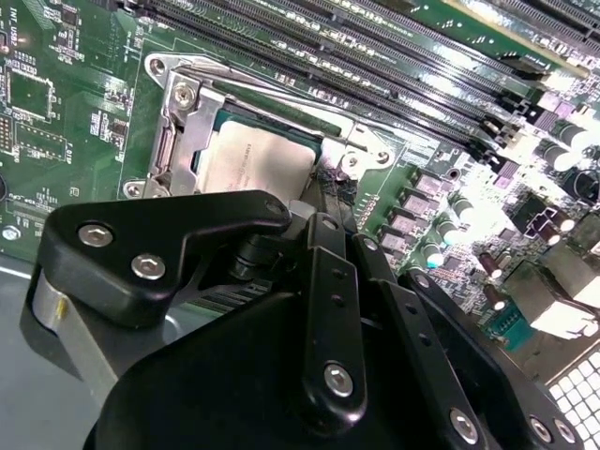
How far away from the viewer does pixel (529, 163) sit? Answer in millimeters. Roughly 155mm
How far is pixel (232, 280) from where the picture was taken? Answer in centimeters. Roughly 10.7cm
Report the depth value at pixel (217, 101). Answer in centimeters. Roughly 13.7cm
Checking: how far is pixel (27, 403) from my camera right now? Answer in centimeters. Roughly 14.2cm
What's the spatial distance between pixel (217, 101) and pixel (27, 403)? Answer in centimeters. Roughly 13.7cm
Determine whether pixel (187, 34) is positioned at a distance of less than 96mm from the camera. No
